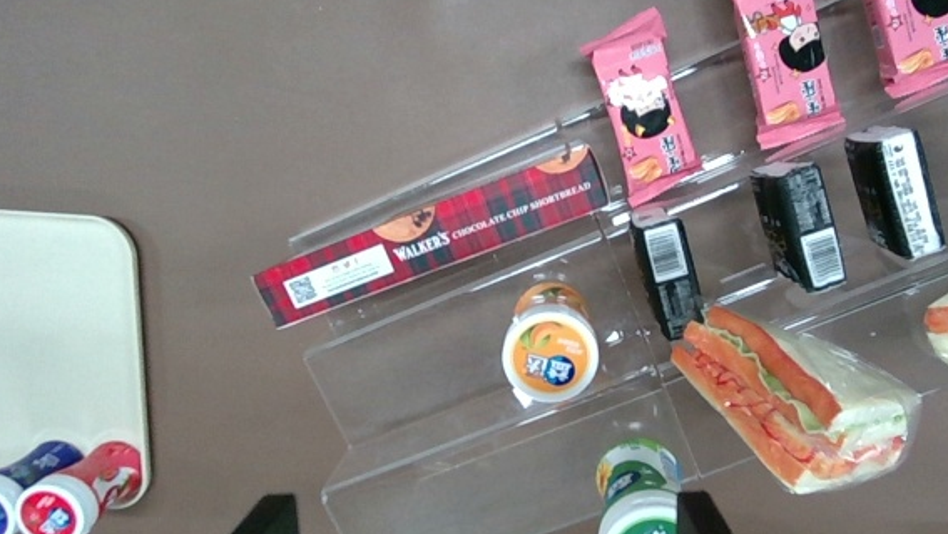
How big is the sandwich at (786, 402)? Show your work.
Physical size ~ 12.2 cm
Endpoints: (683, 342), (894, 464)
Apparent size = sqrt((894 - 683)**2 + (464 - 342)**2) = 244 px
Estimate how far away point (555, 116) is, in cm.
50.6
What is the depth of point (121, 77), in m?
0.516
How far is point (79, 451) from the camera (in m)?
0.578
